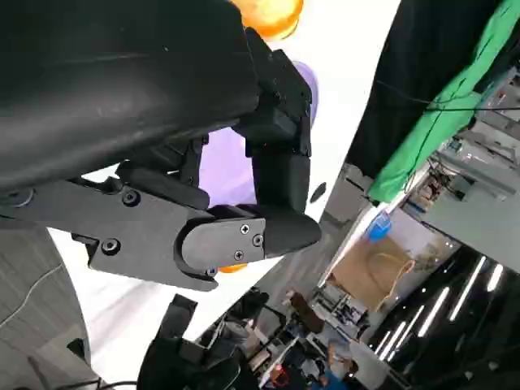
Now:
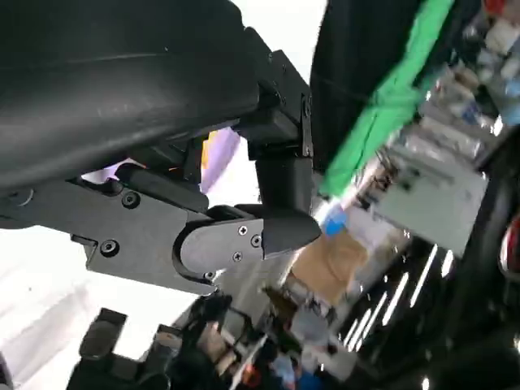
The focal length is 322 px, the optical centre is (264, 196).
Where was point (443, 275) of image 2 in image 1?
[489, 290]
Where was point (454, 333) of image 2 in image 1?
[499, 354]
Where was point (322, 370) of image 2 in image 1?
[351, 376]
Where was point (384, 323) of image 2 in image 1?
[420, 336]
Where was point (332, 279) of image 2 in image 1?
[373, 285]
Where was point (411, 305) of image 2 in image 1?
[451, 321]
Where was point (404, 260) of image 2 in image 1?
[445, 271]
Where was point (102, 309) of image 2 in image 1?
[176, 295]
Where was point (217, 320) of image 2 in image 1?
[251, 318]
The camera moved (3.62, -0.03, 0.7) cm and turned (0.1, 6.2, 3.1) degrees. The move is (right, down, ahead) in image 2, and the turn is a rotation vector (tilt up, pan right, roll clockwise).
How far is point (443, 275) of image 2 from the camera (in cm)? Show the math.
Match in image 1: (489, 290)
Lens distortion: small
Corrected for the turn = (489, 290) rotated by (-0.1, -6.2, -3.1) degrees = (445, 274)
Shift in x = 445 − 443 = 2 px, too small to triangulate
Estimated depth ≈ 365.0 cm
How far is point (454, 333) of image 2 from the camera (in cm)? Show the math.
Match in image 1: (499, 354)
Lens distortion: small
Corrected for the turn = (499, 354) rotated by (-0.1, -6.2, -3.1) degrees = (457, 333)
Shift in x = 457 − 454 = 3 px, too small to triangulate
Estimated depth ≈ 314.2 cm
